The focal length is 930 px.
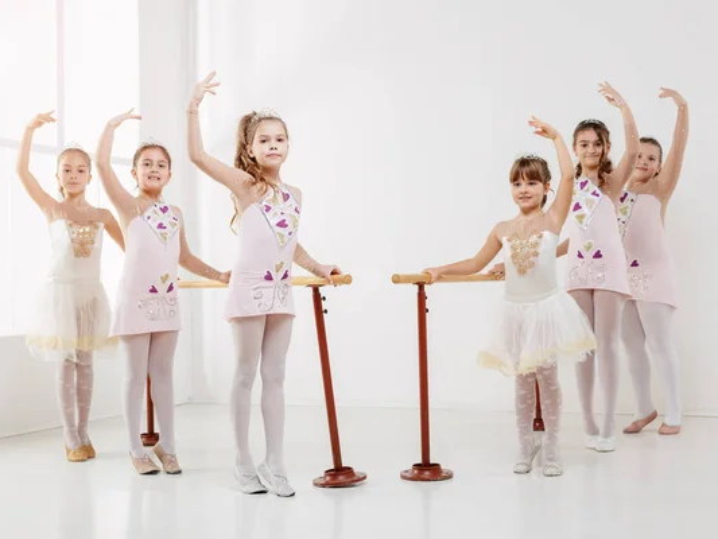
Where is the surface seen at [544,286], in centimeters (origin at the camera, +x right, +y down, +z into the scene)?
(73, 7, 367)

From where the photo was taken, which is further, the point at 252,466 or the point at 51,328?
the point at 51,328

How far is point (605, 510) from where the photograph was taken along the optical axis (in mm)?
2943

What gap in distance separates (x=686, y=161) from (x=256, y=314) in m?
3.06

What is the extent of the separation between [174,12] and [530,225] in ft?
11.6

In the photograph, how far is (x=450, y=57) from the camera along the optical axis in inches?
224

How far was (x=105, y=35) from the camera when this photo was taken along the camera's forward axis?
584cm

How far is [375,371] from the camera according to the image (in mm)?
5791

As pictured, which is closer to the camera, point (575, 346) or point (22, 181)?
point (575, 346)

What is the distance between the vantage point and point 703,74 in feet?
17.1

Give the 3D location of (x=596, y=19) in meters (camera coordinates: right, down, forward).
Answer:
(1.37, -1.45, 5.40)

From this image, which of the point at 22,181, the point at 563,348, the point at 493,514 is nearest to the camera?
the point at 493,514

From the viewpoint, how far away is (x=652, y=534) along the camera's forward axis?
2645mm

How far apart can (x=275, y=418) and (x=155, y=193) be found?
3.76 ft

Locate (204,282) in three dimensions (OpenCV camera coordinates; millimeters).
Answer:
(-721, 60, 4311)

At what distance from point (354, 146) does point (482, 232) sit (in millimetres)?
997

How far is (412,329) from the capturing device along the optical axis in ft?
18.7

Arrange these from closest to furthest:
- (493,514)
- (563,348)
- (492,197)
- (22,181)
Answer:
(493,514), (563,348), (22,181), (492,197)

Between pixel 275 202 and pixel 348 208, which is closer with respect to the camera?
pixel 275 202

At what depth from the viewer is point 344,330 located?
19.2ft

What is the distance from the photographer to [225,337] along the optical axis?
621 centimetres

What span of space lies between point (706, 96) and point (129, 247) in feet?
10.9

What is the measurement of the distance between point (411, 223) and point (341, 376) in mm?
1065
